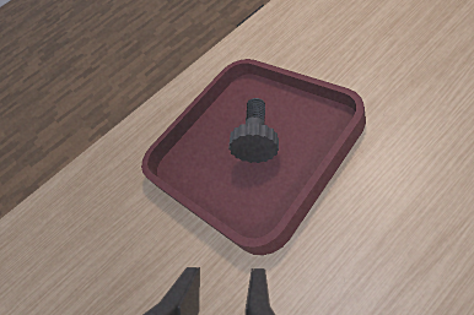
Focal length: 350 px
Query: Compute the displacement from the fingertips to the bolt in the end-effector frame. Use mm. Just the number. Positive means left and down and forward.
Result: [0, -47, 191]
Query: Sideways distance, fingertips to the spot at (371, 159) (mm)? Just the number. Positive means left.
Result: -108
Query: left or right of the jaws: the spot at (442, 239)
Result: right
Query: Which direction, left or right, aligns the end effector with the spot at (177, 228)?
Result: left
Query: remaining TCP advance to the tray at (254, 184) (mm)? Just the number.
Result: 210
